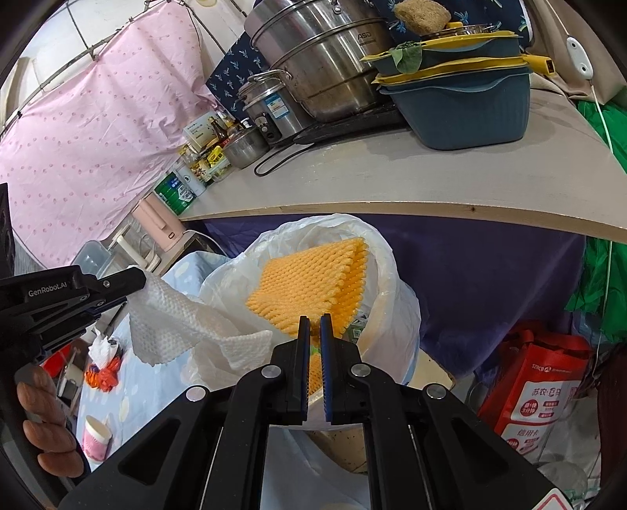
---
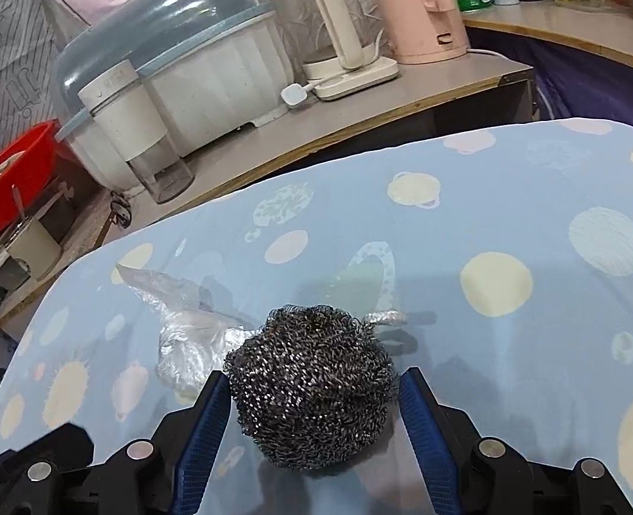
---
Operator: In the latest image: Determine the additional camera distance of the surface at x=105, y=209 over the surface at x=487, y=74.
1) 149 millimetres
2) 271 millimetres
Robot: 1
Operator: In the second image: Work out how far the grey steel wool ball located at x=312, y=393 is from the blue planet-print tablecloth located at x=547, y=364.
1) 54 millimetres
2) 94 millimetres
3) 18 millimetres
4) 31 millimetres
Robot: 2
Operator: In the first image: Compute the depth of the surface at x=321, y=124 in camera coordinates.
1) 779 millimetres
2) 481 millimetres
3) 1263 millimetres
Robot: 2
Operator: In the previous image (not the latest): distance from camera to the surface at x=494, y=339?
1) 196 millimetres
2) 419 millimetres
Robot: 2
